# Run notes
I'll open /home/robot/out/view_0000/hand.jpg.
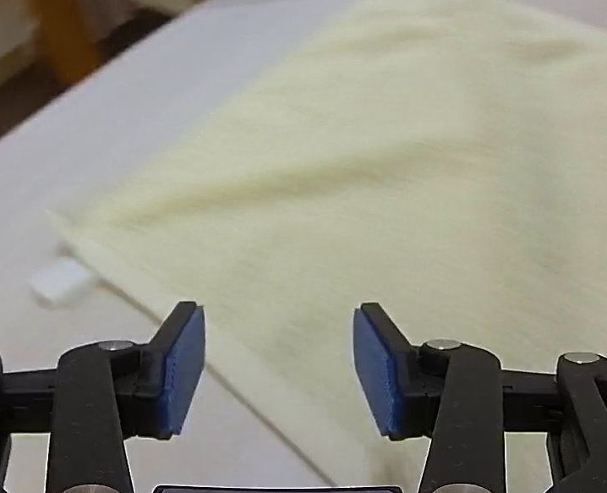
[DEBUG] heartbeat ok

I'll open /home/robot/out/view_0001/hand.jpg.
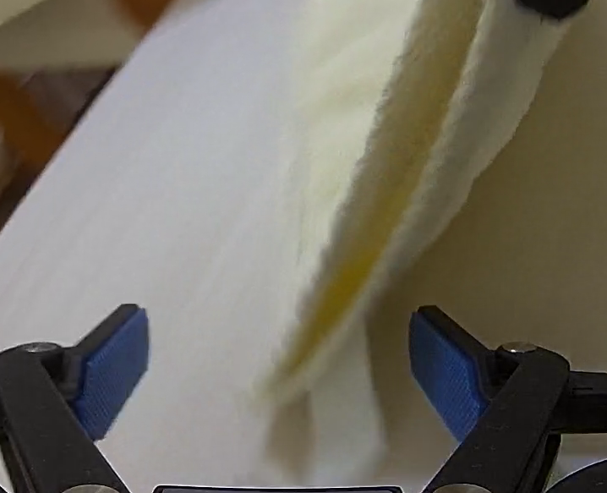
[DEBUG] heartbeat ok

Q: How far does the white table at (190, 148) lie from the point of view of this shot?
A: 0.292 m
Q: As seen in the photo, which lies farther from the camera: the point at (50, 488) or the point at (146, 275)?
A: The point at (146, 275)
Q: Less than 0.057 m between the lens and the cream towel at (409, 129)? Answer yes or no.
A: No
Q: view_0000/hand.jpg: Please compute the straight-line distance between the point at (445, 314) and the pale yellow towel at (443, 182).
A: 0.064 m
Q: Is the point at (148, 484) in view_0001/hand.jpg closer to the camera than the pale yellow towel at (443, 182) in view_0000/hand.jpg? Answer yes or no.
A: Yes
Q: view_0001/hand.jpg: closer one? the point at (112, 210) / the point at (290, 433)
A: The point at (290, 433)
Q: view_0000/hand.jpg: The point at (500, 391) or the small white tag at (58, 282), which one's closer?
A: The point at (500, 391)
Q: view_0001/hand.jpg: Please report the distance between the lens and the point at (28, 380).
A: 0.092 m
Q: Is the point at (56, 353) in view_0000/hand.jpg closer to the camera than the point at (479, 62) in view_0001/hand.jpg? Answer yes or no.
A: No
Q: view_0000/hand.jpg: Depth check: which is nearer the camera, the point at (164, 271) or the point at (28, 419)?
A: The point at (28, 419)
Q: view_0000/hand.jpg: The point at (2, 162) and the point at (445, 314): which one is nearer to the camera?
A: The point at (445, 314)
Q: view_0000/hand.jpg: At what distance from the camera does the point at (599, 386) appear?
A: 0.092 m
